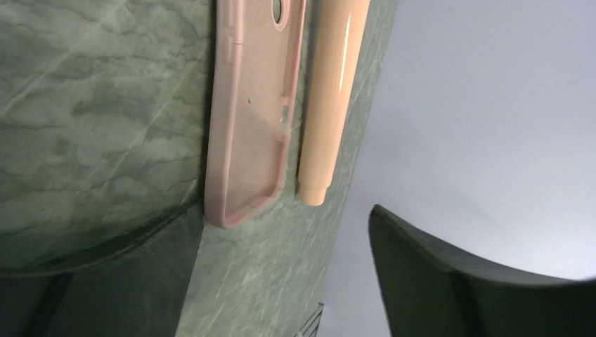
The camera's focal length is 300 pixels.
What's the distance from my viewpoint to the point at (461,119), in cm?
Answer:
Looks like 57.8 cm.
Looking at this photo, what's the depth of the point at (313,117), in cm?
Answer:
It's about 24.7 cm away.
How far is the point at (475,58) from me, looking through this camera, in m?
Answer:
Somewhere near 0.587 m.
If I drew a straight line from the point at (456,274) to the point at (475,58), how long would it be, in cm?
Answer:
They're about 65.4 cm apart.
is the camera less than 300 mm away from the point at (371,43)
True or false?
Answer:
false
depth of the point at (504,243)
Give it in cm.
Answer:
Roughly 52.9 cm from the viewpoint.
